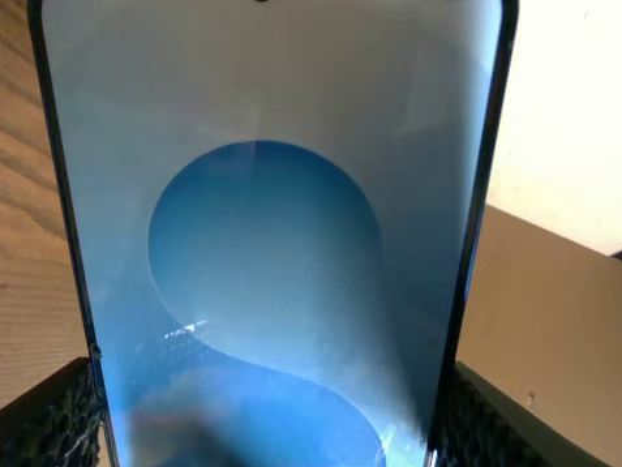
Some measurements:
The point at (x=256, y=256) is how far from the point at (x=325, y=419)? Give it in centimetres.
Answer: about 4 cm
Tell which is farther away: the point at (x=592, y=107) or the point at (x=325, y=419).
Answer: the point at (x=592, y=107)
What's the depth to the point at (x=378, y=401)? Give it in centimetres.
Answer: about 9 cm
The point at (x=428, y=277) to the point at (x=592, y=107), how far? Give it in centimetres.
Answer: about 51 cm
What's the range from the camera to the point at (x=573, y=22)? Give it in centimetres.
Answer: about 39 cm
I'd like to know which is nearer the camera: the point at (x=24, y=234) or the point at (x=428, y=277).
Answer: the point at (x=428, y=277)
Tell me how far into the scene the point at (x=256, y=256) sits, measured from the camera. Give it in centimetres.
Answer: about 8 cm
